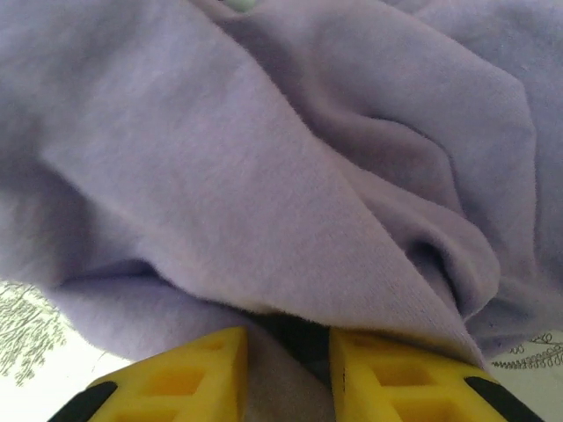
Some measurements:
To be in line with the cloth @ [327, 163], the fingertips should slide 0.007 metres right.
Along the camera's viewing axis, the cloth is 0.067 metres out.
